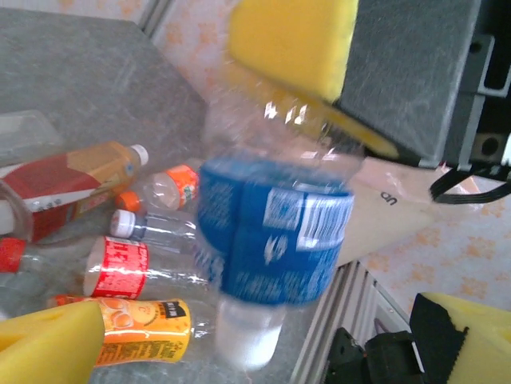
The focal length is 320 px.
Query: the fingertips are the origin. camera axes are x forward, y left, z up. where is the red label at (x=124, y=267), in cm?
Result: (21.6, 12.6, -3.9)
